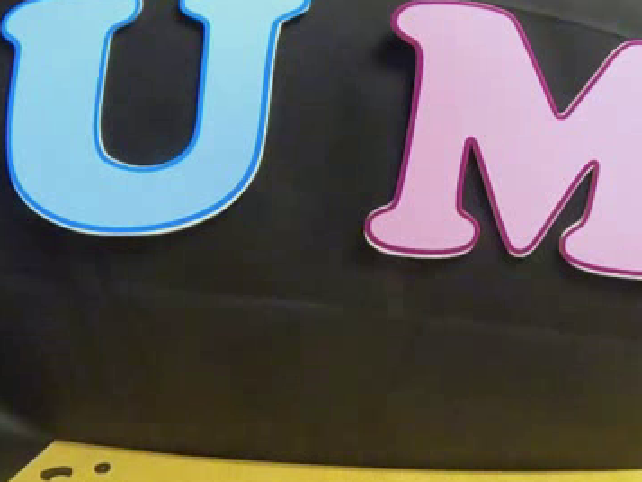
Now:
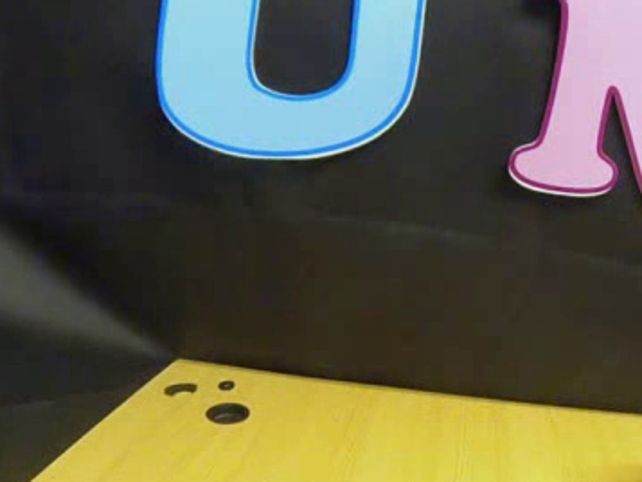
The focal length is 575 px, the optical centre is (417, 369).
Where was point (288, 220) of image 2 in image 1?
[144, 295]
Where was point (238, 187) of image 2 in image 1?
[92, 265]
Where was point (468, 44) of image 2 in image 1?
[320, 100]
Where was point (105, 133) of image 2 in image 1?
out of view
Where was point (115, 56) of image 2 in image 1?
out of view
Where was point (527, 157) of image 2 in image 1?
[383, 219]
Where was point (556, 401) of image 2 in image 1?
[436, 464]
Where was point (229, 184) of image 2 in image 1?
[83, 261]
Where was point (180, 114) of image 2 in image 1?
[30, 189]
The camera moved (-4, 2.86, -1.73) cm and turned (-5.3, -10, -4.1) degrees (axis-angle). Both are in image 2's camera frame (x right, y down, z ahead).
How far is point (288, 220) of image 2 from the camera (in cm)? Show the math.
Match in image 1: (144, 295)
Lens distortion: too large to triangulate
Depth by eye ≈ 63.4 cm
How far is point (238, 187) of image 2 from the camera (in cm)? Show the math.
Match in image 1: (92, 265)
Lens distortion: too large to triangulate
Depth by eye ≈ 61.0 cm
